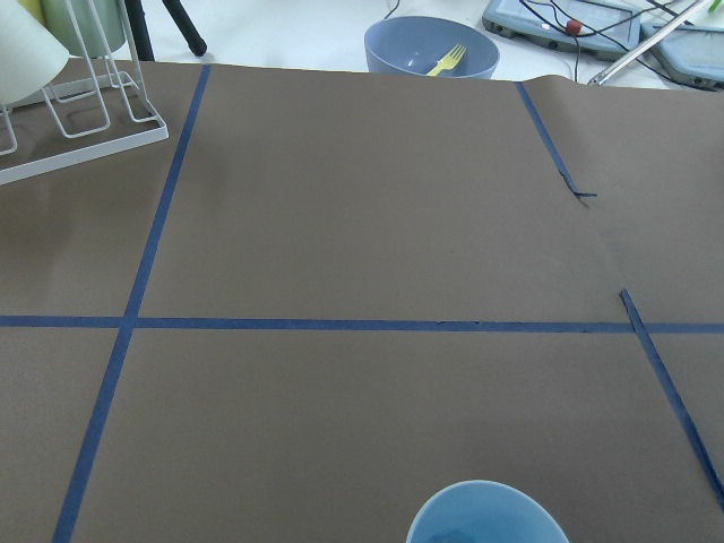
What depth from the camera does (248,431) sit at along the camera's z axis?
1.123ft

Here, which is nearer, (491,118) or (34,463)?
(34,463)

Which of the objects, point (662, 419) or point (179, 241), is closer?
point (662, 419)

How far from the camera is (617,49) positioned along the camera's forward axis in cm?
95.7

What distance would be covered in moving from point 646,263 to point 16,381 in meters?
0.52

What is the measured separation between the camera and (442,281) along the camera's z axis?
0.45 metres

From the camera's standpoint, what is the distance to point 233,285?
0.42 meters

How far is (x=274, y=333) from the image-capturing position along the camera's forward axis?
0.40 meters

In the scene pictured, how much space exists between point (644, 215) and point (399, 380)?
326 mm

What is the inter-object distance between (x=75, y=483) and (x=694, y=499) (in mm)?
385

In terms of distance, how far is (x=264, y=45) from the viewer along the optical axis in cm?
91.2

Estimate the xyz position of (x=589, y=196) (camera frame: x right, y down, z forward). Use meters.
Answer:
(0.233, -0.080, 0.538)

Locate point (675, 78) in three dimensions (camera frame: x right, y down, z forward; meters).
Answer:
(0.567, -0.355, 0.948)

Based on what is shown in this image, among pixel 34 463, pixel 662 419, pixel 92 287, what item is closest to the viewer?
pixel 34 463

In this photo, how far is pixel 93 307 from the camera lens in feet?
1.30

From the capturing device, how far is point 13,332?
377 millimetres

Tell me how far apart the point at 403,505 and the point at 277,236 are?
24.6 cm

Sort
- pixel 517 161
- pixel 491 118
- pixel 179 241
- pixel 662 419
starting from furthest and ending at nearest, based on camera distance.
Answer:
pixel 491 118
pixel 517 161
pixel 179 241
pixel 662 419

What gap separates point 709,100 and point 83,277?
784 millimetres

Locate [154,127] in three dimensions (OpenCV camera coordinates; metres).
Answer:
(-0.216, -0.153, 0.546)

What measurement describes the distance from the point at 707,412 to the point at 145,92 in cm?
59.6

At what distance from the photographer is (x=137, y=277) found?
42.0cm

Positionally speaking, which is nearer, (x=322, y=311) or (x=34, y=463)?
(x=34, y=463)
